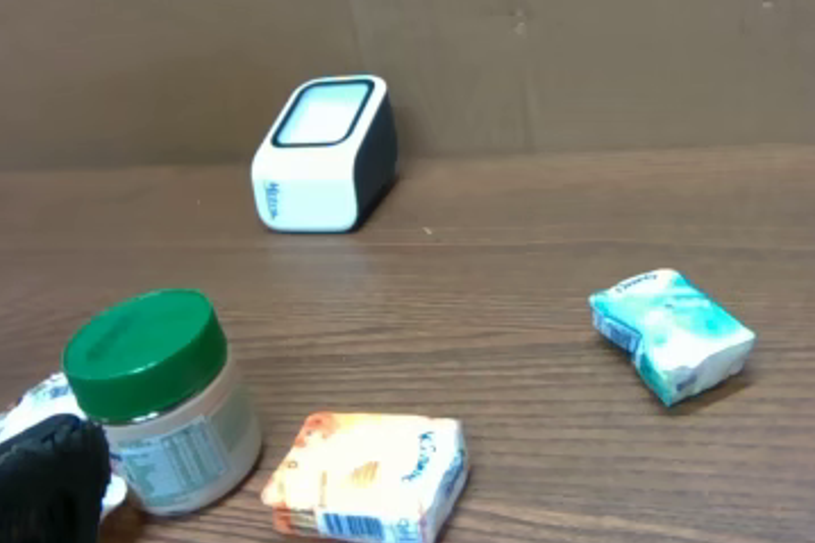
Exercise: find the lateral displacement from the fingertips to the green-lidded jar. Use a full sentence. Measured left/right from the fingertips, the green-lidded jar sits 13.9 centimeters to the left.
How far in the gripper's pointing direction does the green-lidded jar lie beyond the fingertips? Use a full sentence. The forward offset of the green-lidded jar from the gripper's fingertips along the gripper's pointing direction is 17.3 centimeters.
